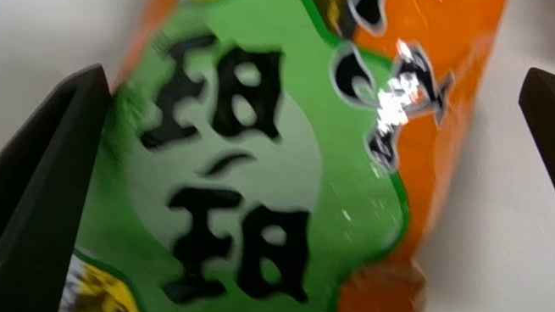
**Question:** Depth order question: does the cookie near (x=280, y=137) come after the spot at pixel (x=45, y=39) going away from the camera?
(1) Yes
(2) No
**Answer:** (2)

